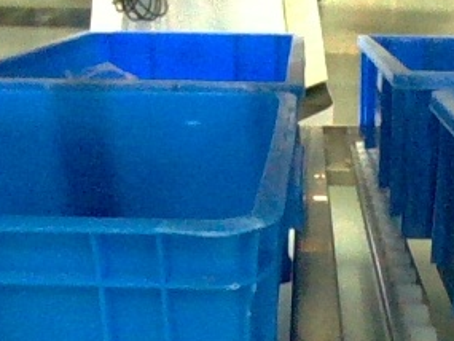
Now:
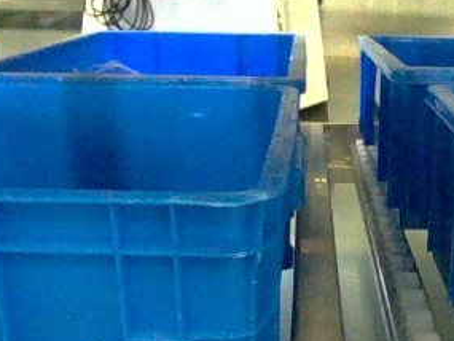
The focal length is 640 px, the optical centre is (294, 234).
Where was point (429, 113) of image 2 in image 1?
[433, 121]
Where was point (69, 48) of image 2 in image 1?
[62, 49]
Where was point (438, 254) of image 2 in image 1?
[443, 266]
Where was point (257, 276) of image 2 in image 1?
[252, 307]
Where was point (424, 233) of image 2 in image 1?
[428, 243]
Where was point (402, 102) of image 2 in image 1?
[405, 108]
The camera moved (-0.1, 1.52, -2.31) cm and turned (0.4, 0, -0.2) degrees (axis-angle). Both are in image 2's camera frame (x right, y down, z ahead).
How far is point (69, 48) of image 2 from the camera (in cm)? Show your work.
In image 1: (62, 49)
Lens distortion: small
Without the rotation = (62, 49) rotated by (-0.4, 0, 0.2) degrees = (63, 53)
Parallax in x = 63 - 69 = -6 px, too small to triangulate
Estimated depth ≈ 90.4 cm
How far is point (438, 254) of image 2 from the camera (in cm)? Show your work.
In image 1: (443, 266)
Lens distortion: small
Without the rotation = (443, 266) rotated by (-0.4, 0, 0.2) degrees = (443, 271)
Parallax in y = 271 - 254 = 17 px
Pixels from centre = 271 - 234 = 37 px
Depth = (focal length × move down - pixels from centre × move ahead) / parallax = (640 × 1.52 - 37 × (-2.31)) / 17 = (972.8 - (-85.47)) / 17 = 1058.27 / 17 = 62.3 cm
